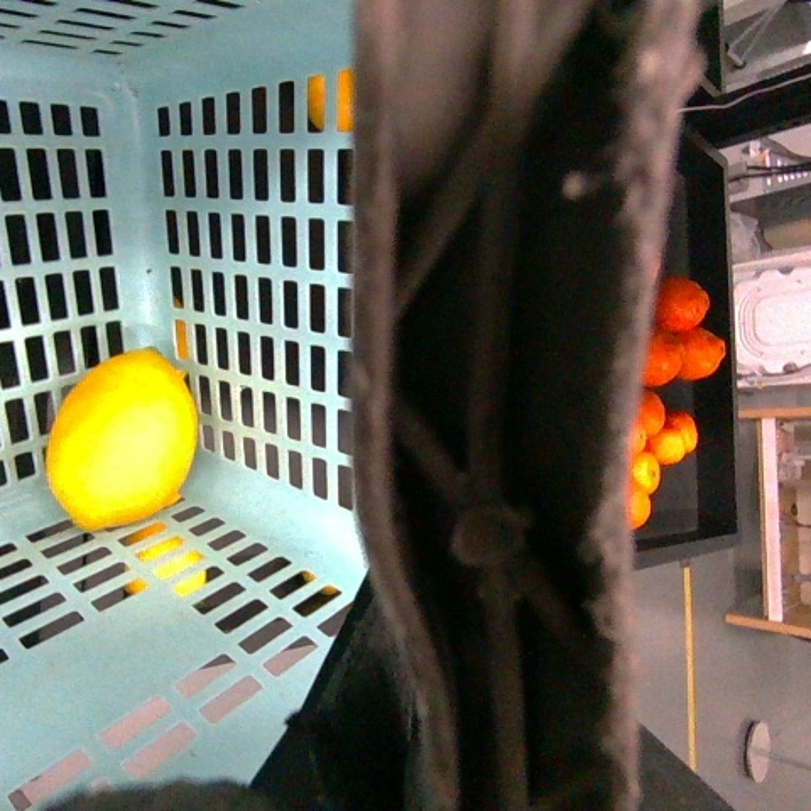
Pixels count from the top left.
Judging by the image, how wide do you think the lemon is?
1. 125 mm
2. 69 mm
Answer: 2
